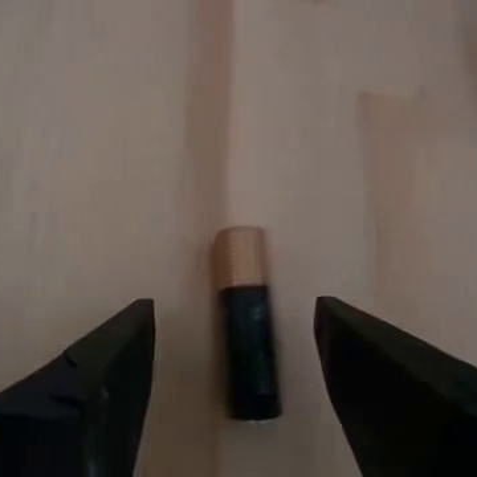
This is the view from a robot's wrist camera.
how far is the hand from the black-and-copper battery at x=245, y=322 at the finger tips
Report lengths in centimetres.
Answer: About 0.4 cm from the black-and-copper battery at x=245, y=322.
